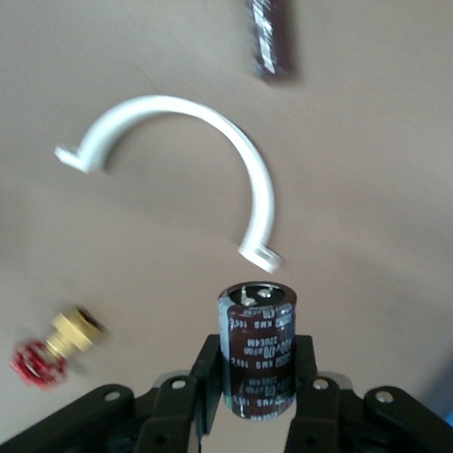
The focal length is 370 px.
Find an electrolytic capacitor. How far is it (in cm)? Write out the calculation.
Position in the image: (257, 351)
Opposite edges: (257, 281), (257, 420)
Size in pixels = 420 - 281 = 139 px
True size: about 5.2 cm
Depth = focal length * true size / size in pixels = 370 * 5.2 / 139 = 13.8 cm
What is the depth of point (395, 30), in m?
0.263
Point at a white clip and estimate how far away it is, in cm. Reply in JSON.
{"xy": [244, 152], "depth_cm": 27.6}
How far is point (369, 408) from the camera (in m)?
0.107
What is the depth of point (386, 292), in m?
0.318
